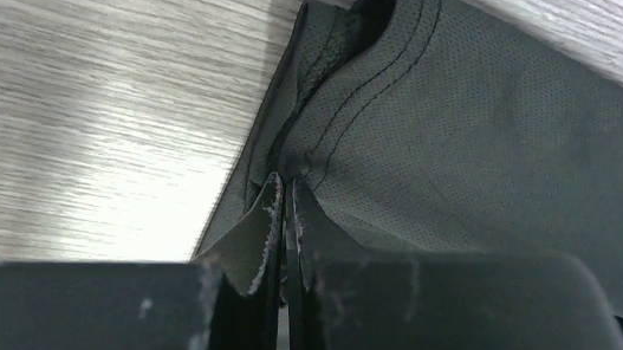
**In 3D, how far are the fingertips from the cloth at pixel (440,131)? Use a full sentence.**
The cloth sits 5.4 centimeters from the gripper's fingertips.

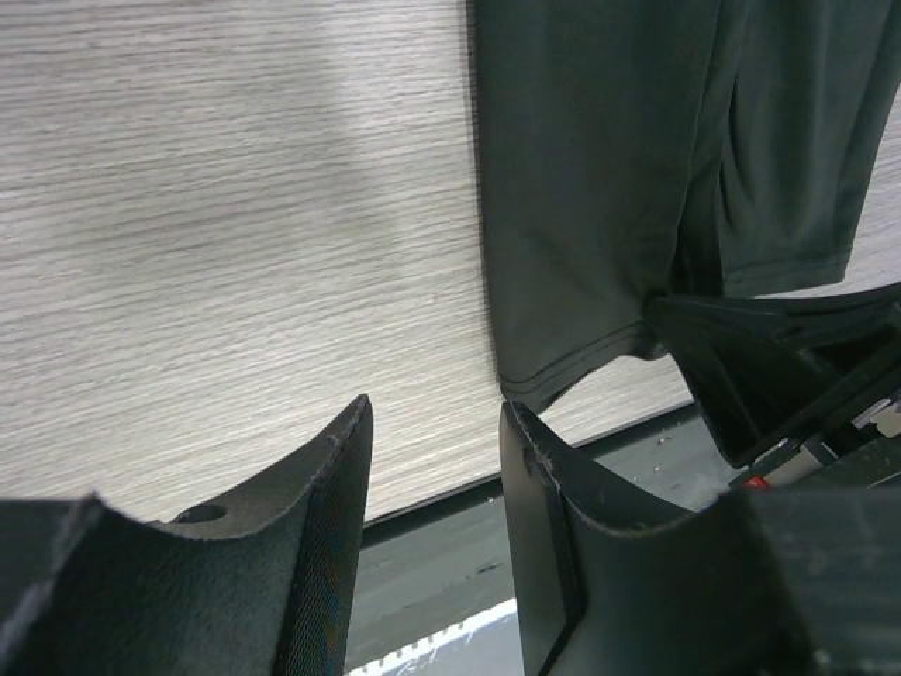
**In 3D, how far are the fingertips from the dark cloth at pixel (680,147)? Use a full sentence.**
The dark cloth sits 16.0 centimeters from the gripper's fingertips.

